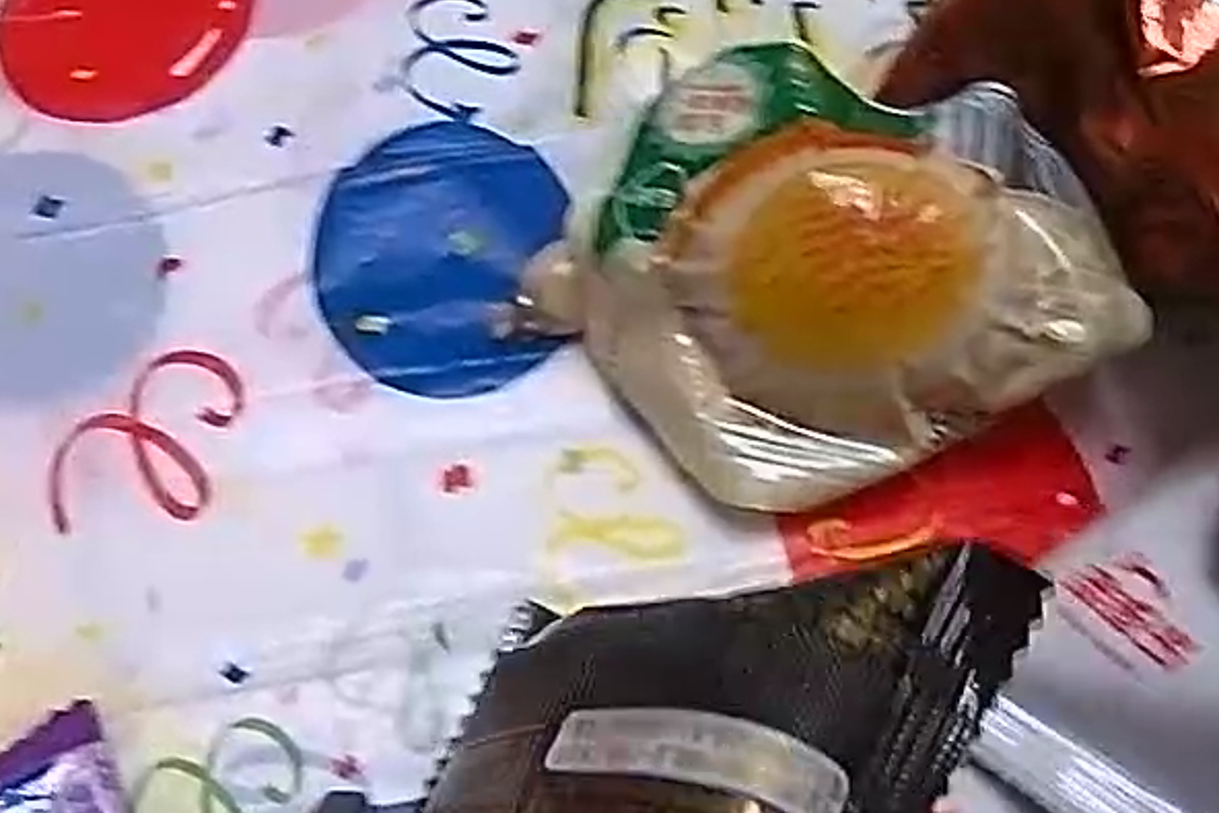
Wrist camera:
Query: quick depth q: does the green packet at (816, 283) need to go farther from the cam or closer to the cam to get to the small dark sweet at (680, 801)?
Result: closer
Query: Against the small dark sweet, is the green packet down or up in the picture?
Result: up
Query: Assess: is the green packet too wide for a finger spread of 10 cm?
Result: No.
